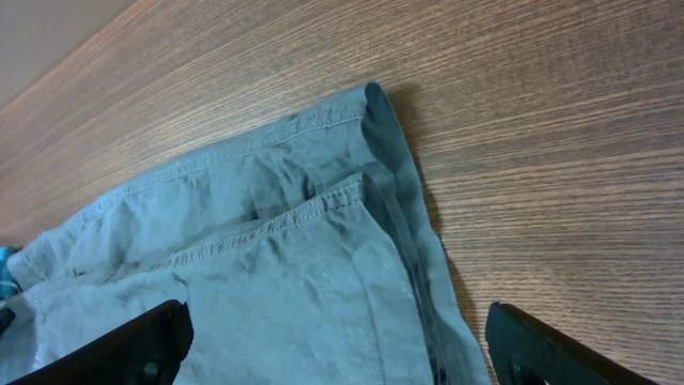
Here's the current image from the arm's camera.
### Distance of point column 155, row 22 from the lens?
0.325 m.

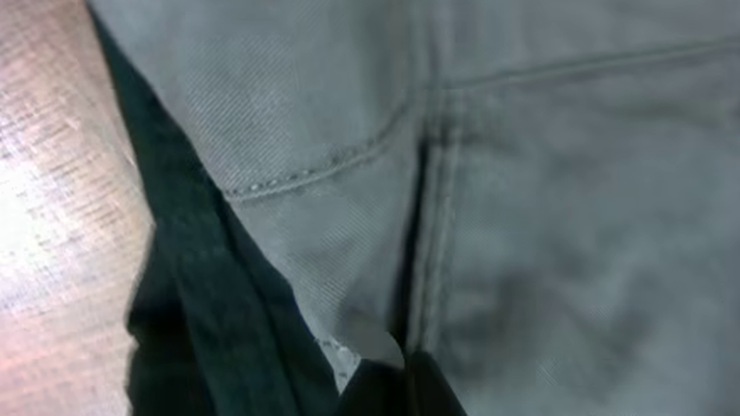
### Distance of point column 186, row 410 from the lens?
0.121 m.

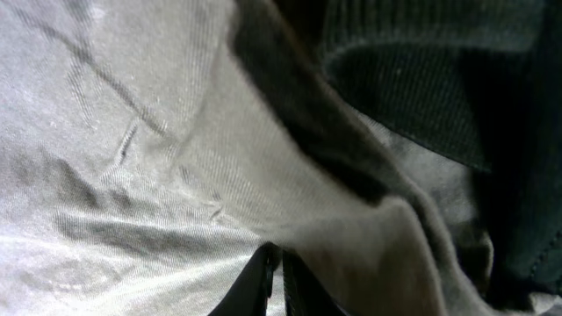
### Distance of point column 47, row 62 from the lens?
0.075 m.

